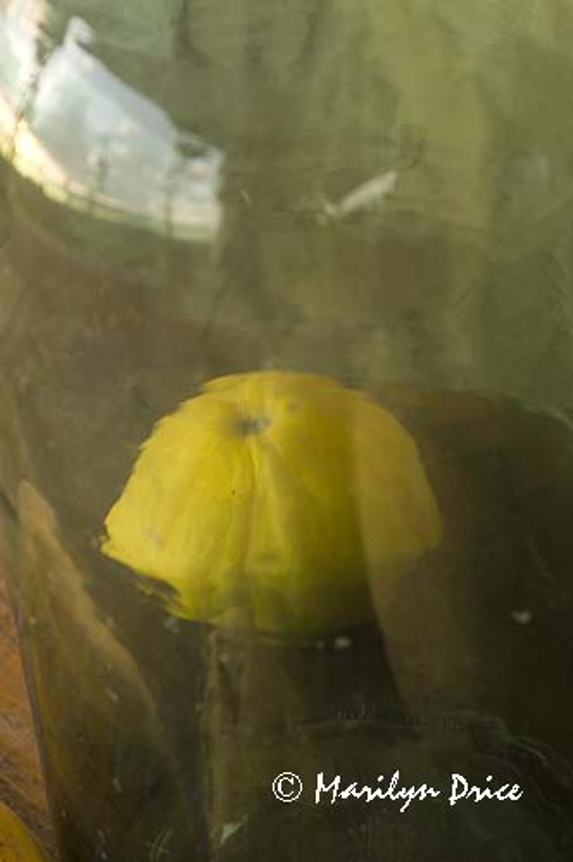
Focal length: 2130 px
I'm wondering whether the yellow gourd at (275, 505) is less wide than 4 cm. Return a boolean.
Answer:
false
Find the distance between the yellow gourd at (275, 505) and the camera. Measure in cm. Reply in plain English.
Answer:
Somewhere near 56.0 cm.
